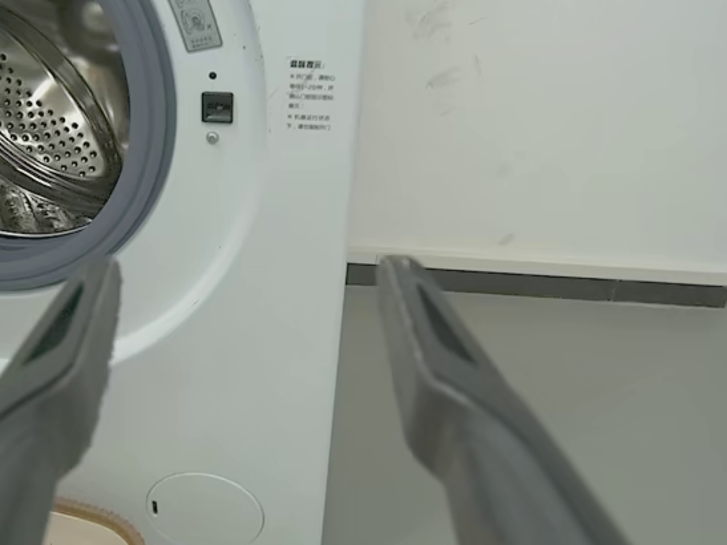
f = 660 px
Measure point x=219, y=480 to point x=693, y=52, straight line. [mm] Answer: 893 millimetres.
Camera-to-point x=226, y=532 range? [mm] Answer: 638 millimetres.
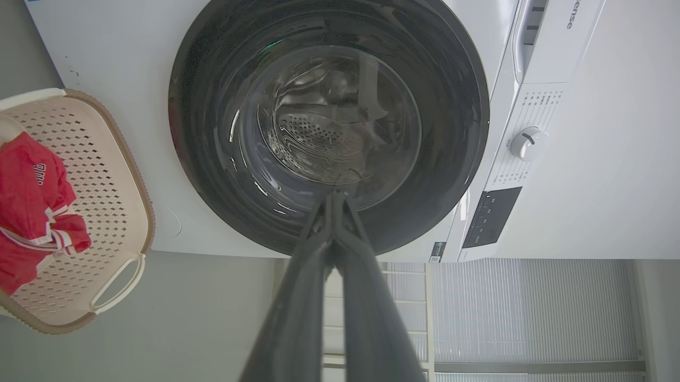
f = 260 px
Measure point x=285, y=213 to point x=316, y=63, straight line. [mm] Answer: 280 millimetres.
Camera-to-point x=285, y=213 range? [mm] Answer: 519 millimetres.
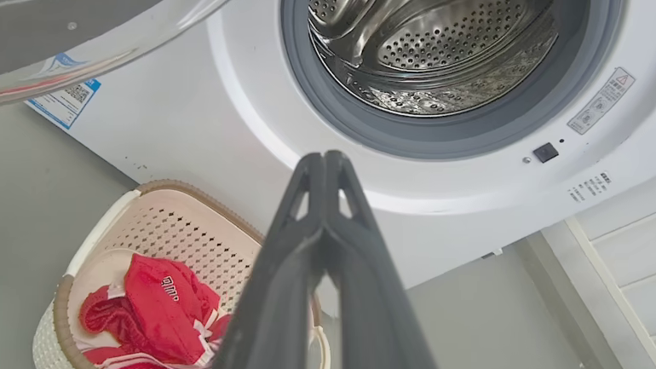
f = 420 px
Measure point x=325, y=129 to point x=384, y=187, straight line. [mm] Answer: 117 millimetres.
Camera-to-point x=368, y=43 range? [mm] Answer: 843 millimetres.
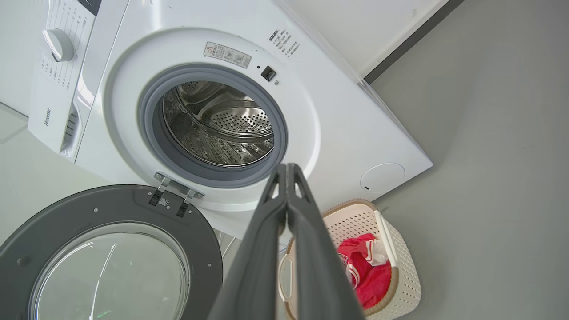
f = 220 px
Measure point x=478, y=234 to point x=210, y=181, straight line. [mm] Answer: 638 millimetres.
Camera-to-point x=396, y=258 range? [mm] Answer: 395 millimetres.
